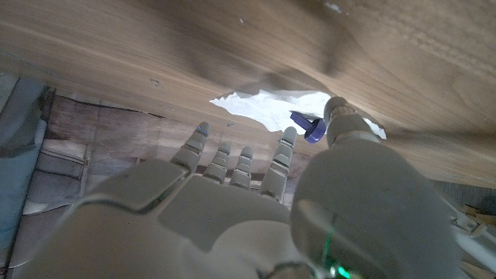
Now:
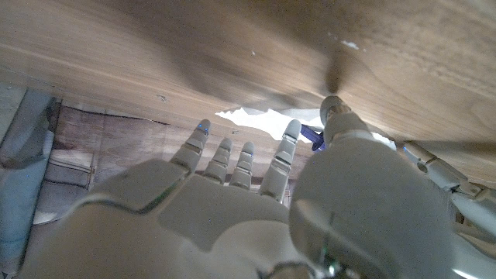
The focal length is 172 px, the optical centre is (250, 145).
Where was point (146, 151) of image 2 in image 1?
[141, 143]
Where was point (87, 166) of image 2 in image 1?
[81, 157]
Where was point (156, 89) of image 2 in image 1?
[149, 71]
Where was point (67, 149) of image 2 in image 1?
[59, 139]
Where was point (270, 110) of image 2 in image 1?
[261, 91]
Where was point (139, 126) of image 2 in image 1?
[135, 118]
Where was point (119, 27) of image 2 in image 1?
out of view
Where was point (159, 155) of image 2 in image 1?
[154, 148]
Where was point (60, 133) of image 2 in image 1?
[52, 123]
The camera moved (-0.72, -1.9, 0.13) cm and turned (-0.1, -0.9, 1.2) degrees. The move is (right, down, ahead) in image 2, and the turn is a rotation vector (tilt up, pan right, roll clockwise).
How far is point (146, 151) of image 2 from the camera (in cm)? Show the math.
In image 1: (141, 143)
Lens distortion: small
With the camera's turn undone = (141, 143) rotated by (0.1, 0.9, -1.2) degrees = (145, 145)
Shift in y = 145 − 151 = -6 px, too small to triangulate
Estimated depth ≈ 68.4 cm
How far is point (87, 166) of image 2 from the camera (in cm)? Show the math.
In image 1: (81, 157)
Lens distortion: small
With the camera's turn undone = (81, 157) rotated by (0.1, 0.9, -1.2) degrees = (87, 160)
Shift in y = 160 − 166 = -6 px, too small to triangulate
Estimated depth ≈ 65.3 cm
